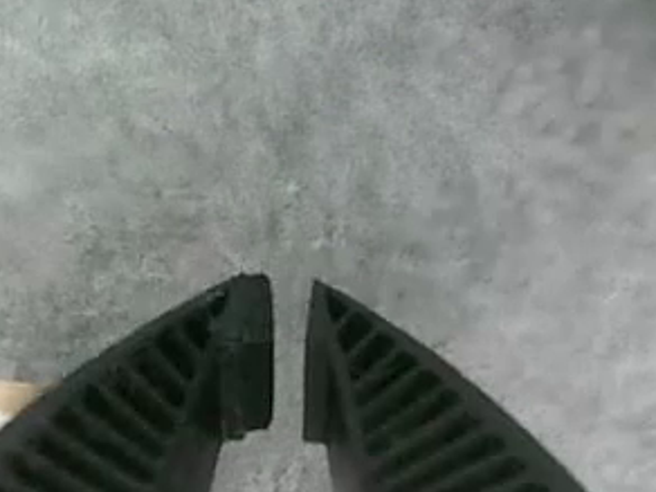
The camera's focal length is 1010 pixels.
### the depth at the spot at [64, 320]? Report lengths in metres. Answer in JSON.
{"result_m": 0.232}

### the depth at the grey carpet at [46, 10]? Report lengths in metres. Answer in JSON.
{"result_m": 0.212}

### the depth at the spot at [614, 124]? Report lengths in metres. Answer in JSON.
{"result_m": 0.236}

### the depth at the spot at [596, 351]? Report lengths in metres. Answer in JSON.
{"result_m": 0.255}

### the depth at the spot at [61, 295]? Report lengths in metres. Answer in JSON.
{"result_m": 0.231}

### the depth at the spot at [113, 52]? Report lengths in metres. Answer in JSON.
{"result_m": 0.217}

